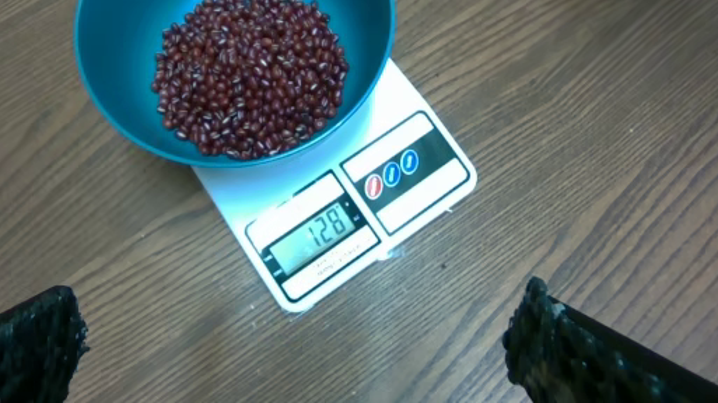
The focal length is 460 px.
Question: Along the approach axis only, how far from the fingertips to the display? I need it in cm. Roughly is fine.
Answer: 17

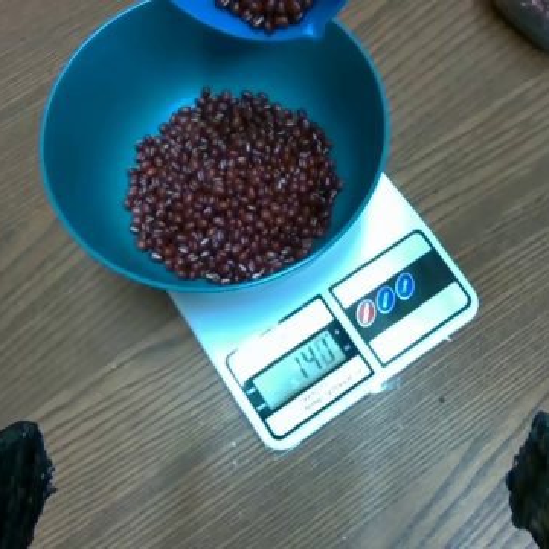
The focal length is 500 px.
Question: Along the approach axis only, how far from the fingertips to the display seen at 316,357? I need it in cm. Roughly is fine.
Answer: 17

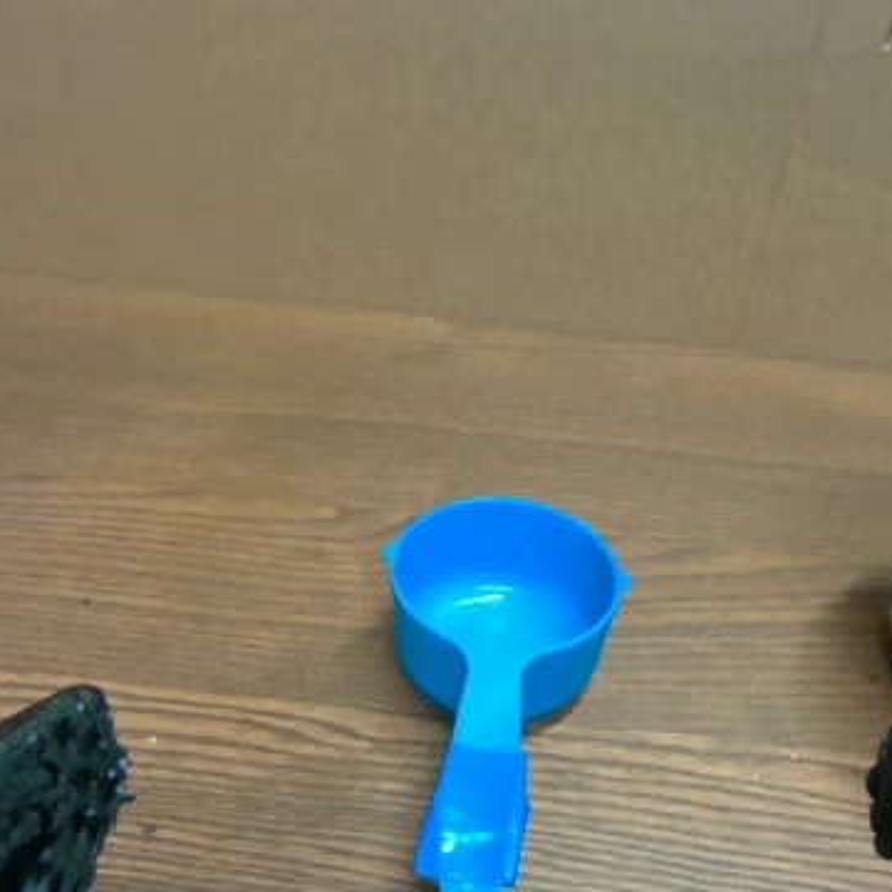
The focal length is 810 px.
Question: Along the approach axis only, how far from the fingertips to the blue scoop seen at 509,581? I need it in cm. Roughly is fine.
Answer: 22

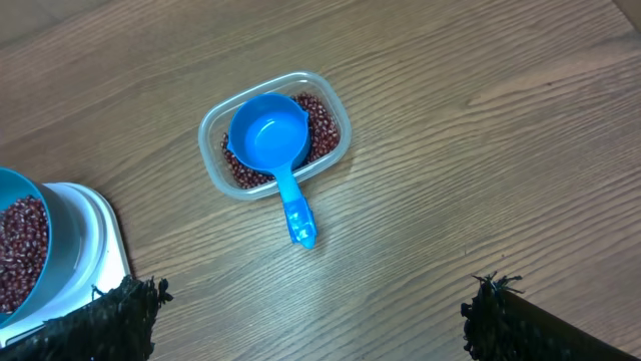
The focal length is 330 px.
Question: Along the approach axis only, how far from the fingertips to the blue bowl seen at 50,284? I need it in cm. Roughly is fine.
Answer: 17

